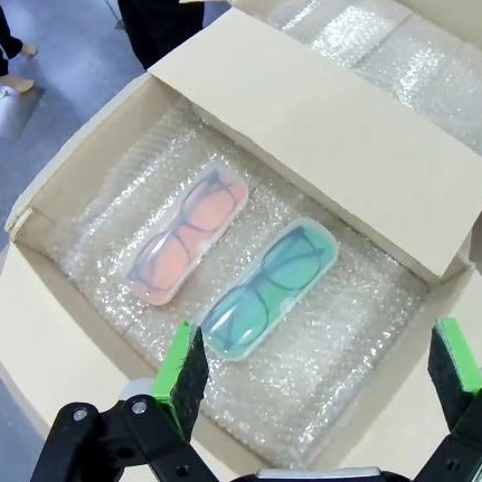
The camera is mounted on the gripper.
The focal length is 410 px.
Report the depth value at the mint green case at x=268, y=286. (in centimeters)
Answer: 38.1
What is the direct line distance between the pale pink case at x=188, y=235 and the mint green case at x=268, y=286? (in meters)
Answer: 0.115
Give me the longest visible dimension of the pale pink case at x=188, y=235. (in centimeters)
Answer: 17.3
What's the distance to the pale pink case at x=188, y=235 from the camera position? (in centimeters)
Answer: 43.2
